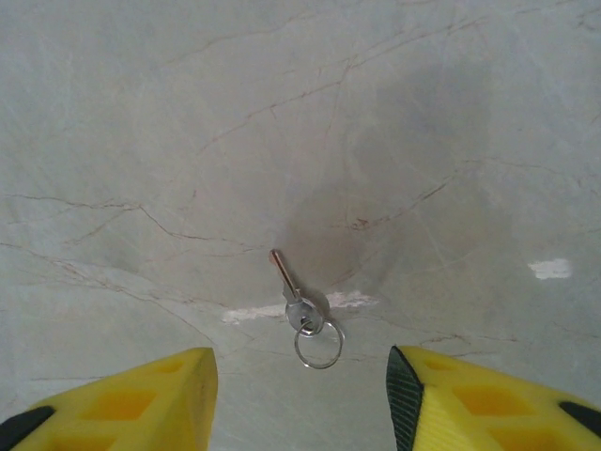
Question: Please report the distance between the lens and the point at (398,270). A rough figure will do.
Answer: I'd estimate 11 cm.

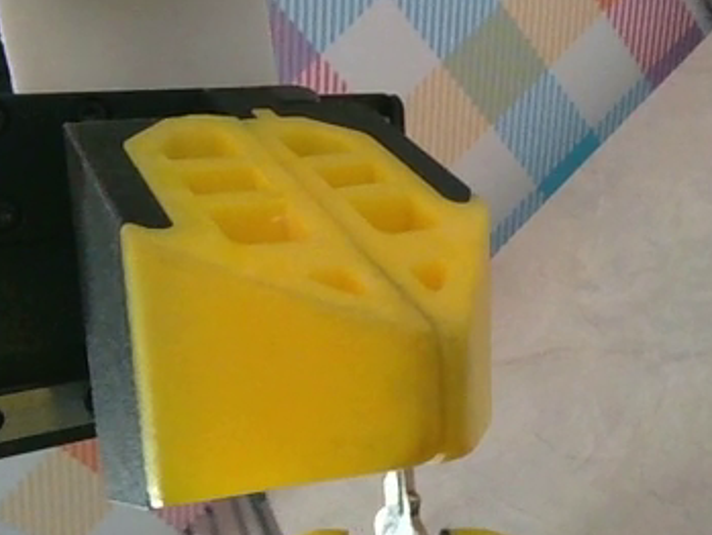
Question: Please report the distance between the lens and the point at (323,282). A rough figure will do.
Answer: I'd estimate 9 cm.

